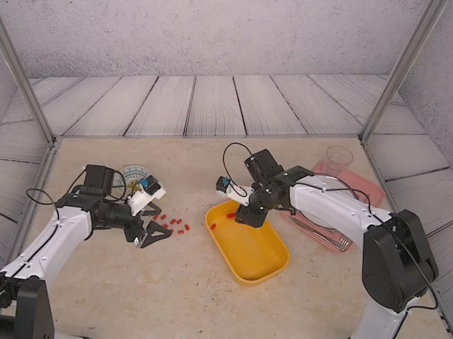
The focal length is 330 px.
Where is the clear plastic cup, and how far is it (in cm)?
(339, 158), 110.3 cm
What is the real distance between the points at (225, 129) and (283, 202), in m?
0.611
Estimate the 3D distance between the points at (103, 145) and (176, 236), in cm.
46.8
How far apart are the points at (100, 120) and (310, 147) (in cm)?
76.9
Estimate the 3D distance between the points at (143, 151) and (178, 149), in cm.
12.6
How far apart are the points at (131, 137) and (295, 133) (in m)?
0.621
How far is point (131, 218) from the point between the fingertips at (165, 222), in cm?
10.6
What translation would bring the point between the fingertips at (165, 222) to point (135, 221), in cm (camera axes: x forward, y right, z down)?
-8.7, -6.0, -2.0
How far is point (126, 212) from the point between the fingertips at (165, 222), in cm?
11.8
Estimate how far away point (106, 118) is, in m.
1.217
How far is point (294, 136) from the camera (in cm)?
125.5
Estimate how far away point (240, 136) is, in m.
1.267
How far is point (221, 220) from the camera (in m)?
0.993
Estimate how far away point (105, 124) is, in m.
1.239
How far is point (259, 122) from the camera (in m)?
1.233
